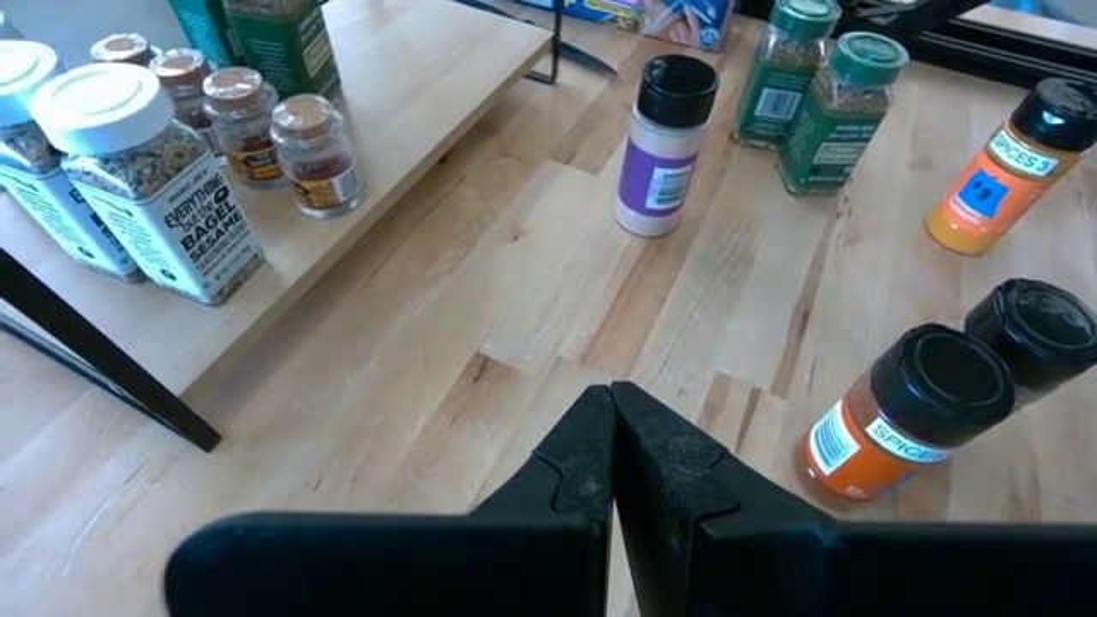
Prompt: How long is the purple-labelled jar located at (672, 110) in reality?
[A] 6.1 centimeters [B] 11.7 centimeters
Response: B

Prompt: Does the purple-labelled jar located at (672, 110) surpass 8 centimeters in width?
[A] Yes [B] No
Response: B

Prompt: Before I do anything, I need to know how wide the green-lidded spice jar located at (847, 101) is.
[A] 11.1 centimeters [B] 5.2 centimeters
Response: B

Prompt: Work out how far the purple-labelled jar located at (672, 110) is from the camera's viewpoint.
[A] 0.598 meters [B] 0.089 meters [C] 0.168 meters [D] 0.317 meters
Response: D

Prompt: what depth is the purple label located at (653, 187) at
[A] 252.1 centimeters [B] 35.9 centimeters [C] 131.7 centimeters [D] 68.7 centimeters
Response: B

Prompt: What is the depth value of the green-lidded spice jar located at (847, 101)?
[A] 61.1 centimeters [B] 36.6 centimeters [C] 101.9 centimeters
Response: B

